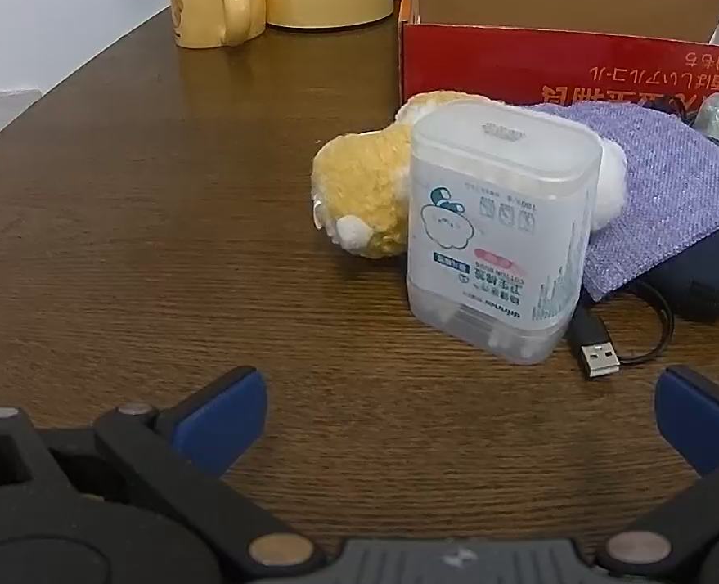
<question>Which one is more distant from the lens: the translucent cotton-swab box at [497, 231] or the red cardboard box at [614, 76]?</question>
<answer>the red cardboard box</answer>
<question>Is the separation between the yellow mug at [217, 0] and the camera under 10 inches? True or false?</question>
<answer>false</answer>
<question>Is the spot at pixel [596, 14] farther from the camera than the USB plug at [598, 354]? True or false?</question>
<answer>true</answer>
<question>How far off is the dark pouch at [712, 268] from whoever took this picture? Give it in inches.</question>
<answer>around 8.7 inches</answer>
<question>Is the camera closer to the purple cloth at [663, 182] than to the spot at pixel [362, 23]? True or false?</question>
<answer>true</answer>
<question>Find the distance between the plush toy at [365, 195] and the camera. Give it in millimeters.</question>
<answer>around 246 millimeters</answer>
